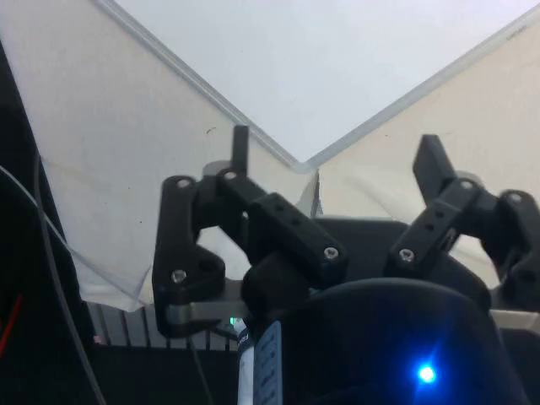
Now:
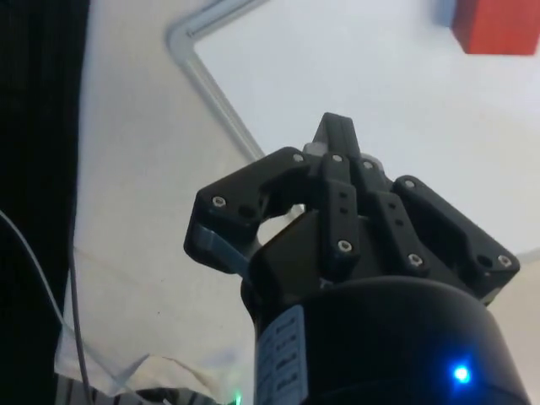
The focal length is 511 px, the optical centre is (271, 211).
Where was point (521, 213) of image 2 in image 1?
[403, 39]
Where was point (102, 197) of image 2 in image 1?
[46, 115]
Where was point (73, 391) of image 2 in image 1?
[105, 315]
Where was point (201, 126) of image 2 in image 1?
[91, 23]
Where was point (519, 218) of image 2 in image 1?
[404, 46]
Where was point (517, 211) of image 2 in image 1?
[398, 38]
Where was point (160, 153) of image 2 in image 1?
[72, 60]
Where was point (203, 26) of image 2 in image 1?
out of view
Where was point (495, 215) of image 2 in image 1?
[380, 48]
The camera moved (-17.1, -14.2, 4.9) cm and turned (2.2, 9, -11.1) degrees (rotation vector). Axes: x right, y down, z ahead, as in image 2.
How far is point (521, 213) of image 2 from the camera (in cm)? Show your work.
Match in image 1: (403, 39)
Lens distortion: small
Without the rotation = (403, 39) rotated by (-2.2, -9, 11.1) degrees = (347, 85)
Shift in x = 347 - 521 = -174 px
Pixels from centre = 347 - 271 = 76 px
Depth = (focal length * move right - pixels from centre * move ahead) / shift = (511 * (-17.1) - 76 * 4.9) / (-174) = (-8738.1 - 372.4) / (-174) = -9110.5 / (-174) = 52.4 cm
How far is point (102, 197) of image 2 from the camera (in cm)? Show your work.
Match in image 1: (46, 115)
Lens distortion: small
Without the rotation = (46, 115) rotated by (-2.2, -9, 11.1) degrees = (-31, 75)
Shift in x = -31 - 102 = -133 px
Pixels from centre = -31 - 271 = -302 px
Depth = (focal length * move right - pixels from centre * move ahead) / shift = (511 * (-17.1) - (-302) * 4.9) / (-133) = (-8738.1 - (-1479.8)) / (-133) = -7258.3 / (-133) = 54.6 cm
